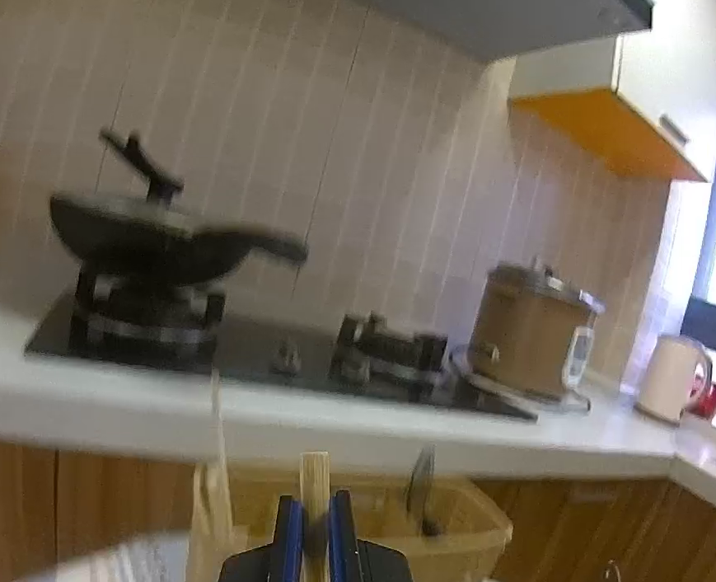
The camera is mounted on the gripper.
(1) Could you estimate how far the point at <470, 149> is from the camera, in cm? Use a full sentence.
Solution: From the lens, the point at <470, 149> is about 122.5 centimetres away.
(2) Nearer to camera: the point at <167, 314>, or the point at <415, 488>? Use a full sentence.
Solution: Between the point at <415, 488> and the point at <167, 314>, the nearer to the camera turns out to be the point at <415, 488>.
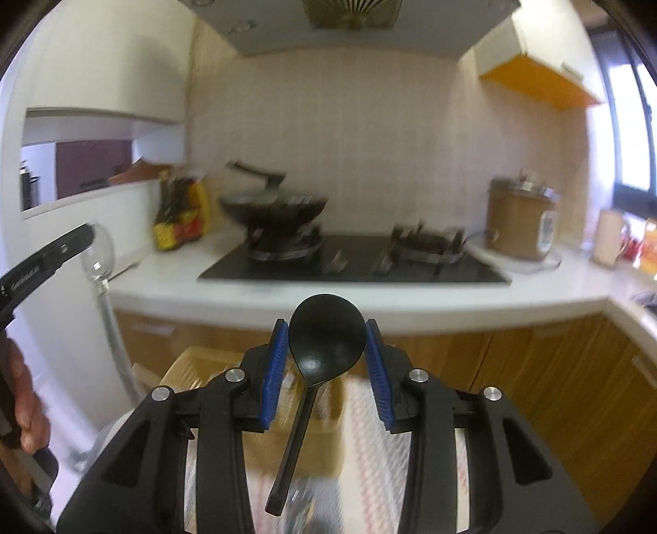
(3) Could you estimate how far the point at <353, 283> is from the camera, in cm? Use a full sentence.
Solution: From the lens, the point at <353, 283> is about 50.3 centimetres away.
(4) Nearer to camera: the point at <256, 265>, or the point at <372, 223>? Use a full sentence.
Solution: Between the point at <372, 223> and the point at <256, 265>, the nearer to the camera turns out to be the point at <256, 265>.
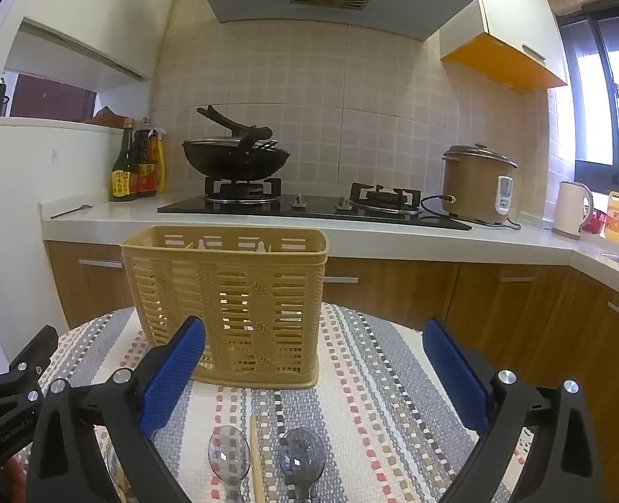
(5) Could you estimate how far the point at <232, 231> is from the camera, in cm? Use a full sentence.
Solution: From the lens, the point at <232, 231> is about 26.5 centimetres away.
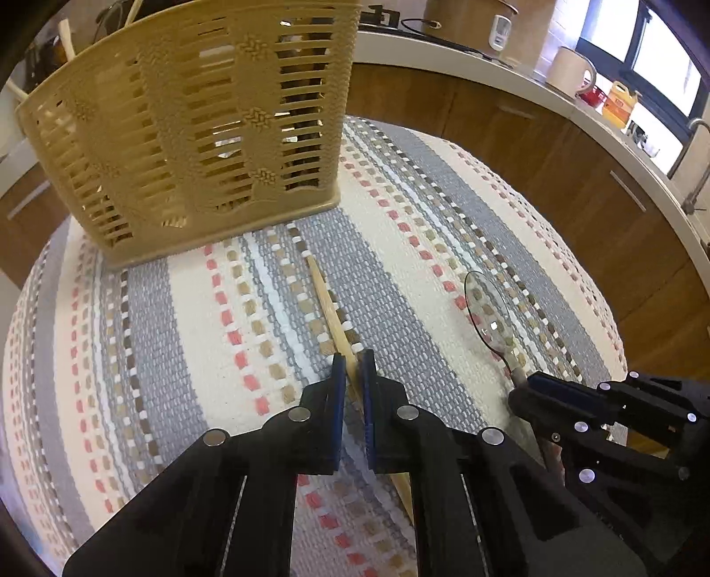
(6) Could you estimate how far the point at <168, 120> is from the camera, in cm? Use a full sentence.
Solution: From the lens, the point at <168, 120> is about 8.4 centimetres away.
